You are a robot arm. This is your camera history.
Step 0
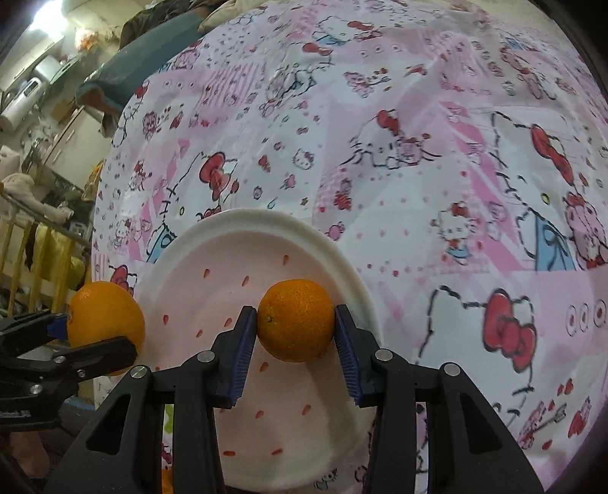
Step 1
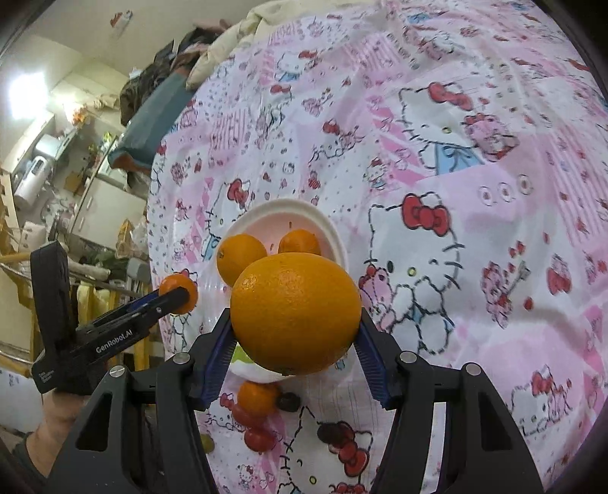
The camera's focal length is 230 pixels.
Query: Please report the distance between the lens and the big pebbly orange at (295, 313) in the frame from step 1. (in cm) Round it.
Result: About 9cm.
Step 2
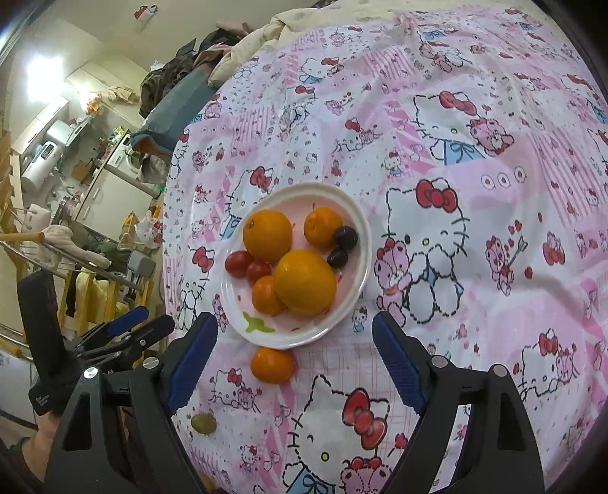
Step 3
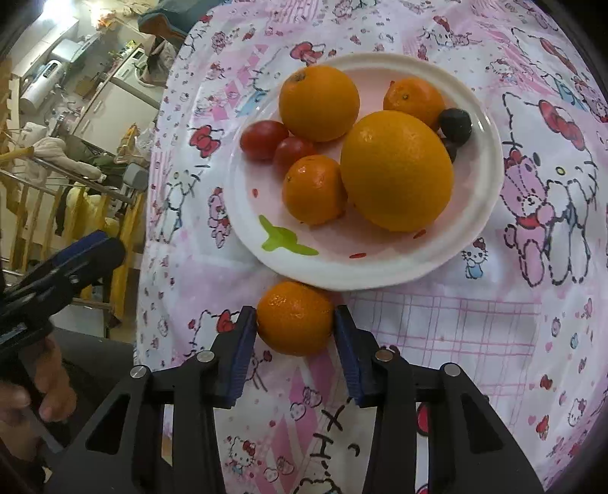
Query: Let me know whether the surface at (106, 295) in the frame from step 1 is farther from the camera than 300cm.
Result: Nope.
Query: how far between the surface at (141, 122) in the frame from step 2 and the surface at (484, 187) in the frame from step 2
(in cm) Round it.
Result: 329cm or so.
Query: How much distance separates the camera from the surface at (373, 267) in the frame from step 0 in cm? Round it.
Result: Estimated at 13cm.
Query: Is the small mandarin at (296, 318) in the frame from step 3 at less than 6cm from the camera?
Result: Nope.
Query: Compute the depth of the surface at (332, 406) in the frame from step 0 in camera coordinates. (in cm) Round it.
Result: Its depth is about 11cm.
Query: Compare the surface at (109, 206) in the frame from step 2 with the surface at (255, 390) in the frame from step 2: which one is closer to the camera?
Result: Going with the surface at (255, 390) in the frame from step 2.
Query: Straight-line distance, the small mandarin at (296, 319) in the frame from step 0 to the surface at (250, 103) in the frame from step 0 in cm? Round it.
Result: 26cm or so.
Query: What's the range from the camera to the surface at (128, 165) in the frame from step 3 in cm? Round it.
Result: Roughly 148cm from the viewpoint.
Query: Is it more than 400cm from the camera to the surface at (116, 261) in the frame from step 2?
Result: Nope.
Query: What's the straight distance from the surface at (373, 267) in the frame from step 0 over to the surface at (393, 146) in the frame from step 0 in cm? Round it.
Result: Straight line: 10cm.
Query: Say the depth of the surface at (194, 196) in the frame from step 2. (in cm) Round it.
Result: 43cm, roughly.
